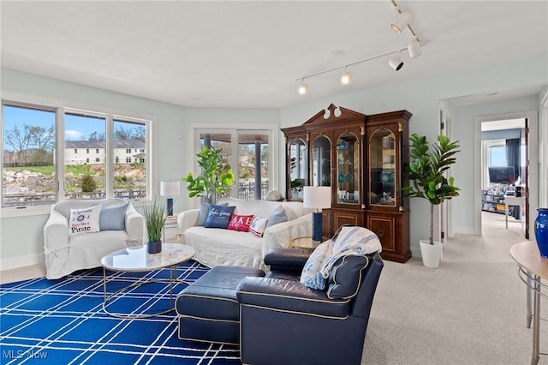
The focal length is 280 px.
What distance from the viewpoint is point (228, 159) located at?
5910 mm

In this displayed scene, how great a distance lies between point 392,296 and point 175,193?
3476mm

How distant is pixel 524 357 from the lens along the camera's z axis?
190 centimetres

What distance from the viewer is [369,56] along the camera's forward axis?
334cm

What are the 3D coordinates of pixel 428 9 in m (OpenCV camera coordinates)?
(1.30, -1.46, 2.38)

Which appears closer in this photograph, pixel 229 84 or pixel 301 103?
pixel 229 84

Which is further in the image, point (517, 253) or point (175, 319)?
point (175, 319)

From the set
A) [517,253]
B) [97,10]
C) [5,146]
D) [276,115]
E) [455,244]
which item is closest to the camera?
[517,253]

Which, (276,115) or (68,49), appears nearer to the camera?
(68,49)

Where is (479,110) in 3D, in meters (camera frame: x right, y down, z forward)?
(4.05, -1.41, 5.55)

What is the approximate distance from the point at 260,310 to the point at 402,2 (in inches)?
101

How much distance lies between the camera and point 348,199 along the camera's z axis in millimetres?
4438

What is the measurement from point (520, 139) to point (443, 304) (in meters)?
8.14

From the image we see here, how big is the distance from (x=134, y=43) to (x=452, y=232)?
626 centimetres

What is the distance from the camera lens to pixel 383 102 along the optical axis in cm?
456

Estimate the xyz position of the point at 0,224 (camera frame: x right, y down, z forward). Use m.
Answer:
(-3.59, 0.55, 3.71)

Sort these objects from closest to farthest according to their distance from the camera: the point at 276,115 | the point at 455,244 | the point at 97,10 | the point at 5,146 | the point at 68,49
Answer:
1. the point at 97,10
2. the point at 68,49
3. the point at 5,146
4. the point at 455,244
5. the point at 276,115

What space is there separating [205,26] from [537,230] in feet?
9.89

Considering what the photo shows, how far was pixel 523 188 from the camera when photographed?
559 centimetres

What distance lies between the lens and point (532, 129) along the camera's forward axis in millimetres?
5027

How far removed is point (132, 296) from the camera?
2846 millimetres

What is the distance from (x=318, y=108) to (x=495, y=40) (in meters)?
2.80

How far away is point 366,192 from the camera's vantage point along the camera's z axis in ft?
14.0
